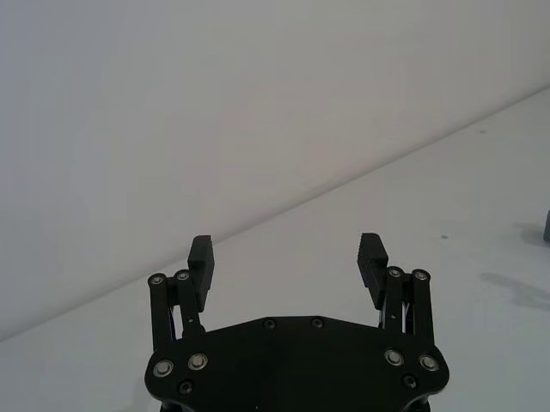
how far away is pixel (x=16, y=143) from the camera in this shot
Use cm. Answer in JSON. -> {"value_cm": 28.9}
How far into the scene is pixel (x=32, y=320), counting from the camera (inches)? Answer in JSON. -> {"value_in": 14.4}
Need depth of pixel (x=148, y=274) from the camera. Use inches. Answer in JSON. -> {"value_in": 16.4}
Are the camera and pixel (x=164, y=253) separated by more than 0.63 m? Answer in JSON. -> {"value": false}
